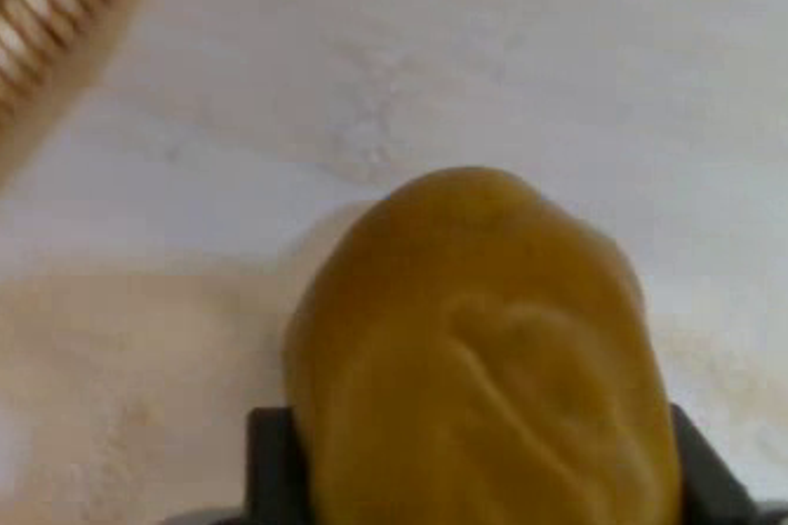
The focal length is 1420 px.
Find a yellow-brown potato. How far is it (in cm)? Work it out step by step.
Position in the image: (485, 424)
Edges: (310, 490), (668, 409)
Span in pixels = √((668 − 310)² + (490 − 409)²) = 367 px
True span ≈ 4.1 cm
Distance from the camera = focal length × true span ÷ span in pixels = 1420 × 4.1 ÷ 367 = 15.9 cm
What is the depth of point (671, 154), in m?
0.245
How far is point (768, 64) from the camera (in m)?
0.243
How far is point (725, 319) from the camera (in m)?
0.242
